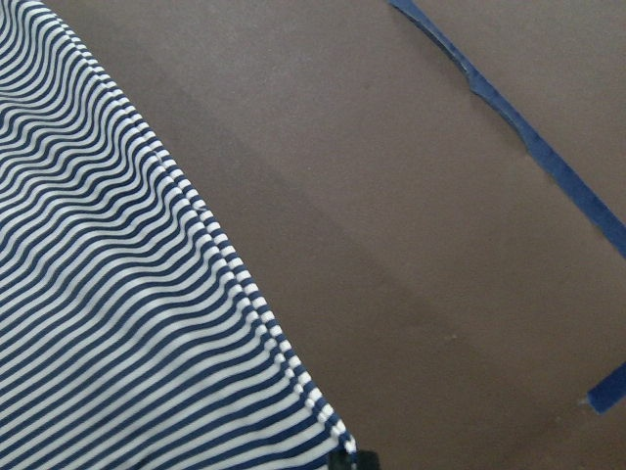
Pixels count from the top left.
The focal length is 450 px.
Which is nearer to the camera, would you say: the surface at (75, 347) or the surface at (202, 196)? surface at (75, 347)
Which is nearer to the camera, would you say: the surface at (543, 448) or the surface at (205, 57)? surface at (543, 448)
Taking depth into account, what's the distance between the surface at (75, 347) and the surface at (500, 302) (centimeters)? 18.2
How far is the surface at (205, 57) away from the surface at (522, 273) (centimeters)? 19.3
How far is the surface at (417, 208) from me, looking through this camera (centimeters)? 21.4
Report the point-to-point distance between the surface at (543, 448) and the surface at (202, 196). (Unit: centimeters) 19.0
